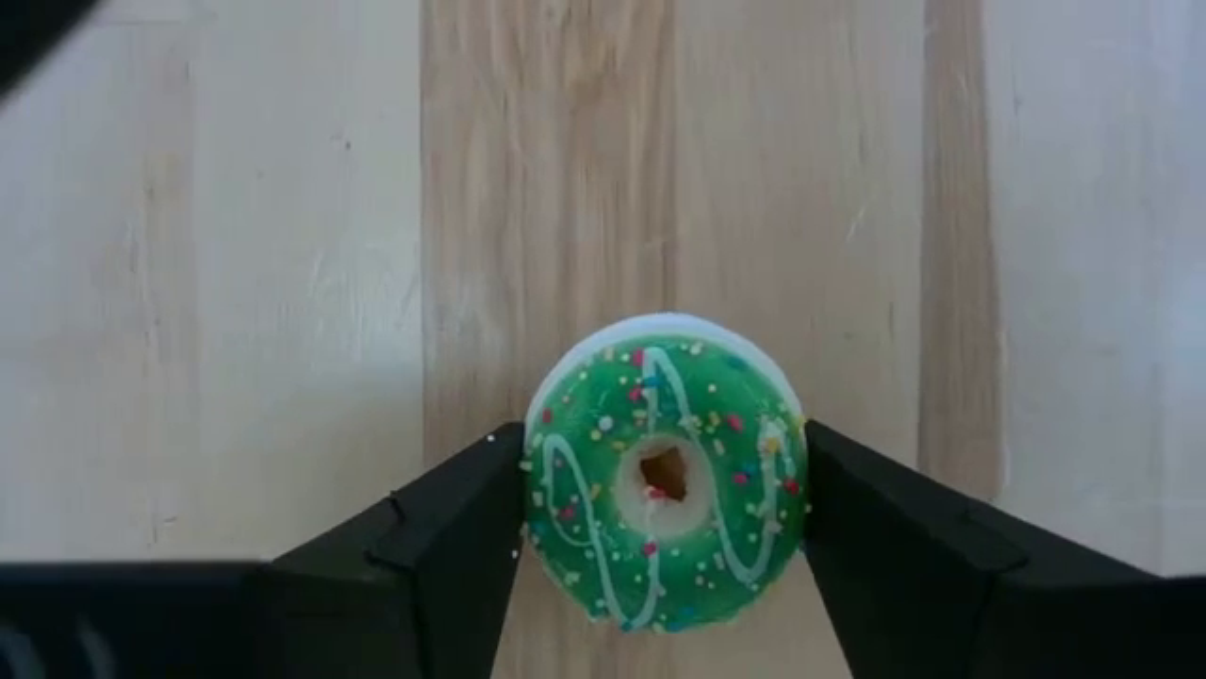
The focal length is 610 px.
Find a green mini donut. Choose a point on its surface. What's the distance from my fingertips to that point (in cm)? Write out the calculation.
Where the fingertips would meet: pixel (664, 452), depth ≈ 11.0 cm
Green mini donut: pixel (664, 463), depth ≈ 9.5 cm
Ahead = object depth - fingertip depth = 9.5 - 11.0 = -1.5 cm
Right of the fingertips ≈ -0.1 cm
Down from the fingertips ≈ -0.1 cm
Total distance = √(ahead² + right² + down²) = √((-1.5)² + (-0.1)² + (-0.1)²) = 1.5 cm
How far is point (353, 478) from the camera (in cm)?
11.1
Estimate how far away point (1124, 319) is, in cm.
10.3
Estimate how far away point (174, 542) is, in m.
0.113
